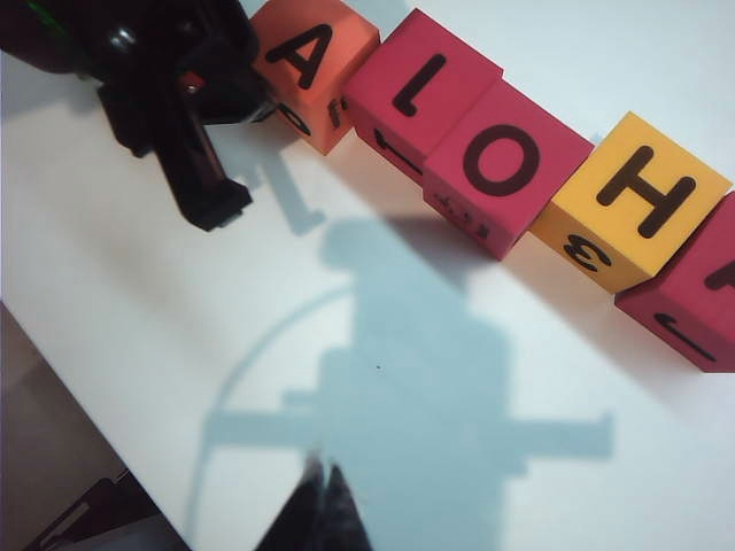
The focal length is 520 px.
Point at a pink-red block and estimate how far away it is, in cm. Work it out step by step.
Location: (494, 172)
Edge pixels: (453, 222), (544, 112)
Apparent size = √((544 − 453)² + (222 − 112)²) = 143 px
Physical size ≈ 6.4 cm
Distance = focal length × physical size / apparent size = 520 × 6.4 / 143 = 23.3 cm
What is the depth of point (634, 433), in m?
0.24
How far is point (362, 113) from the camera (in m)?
0.24
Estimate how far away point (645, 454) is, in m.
0.24
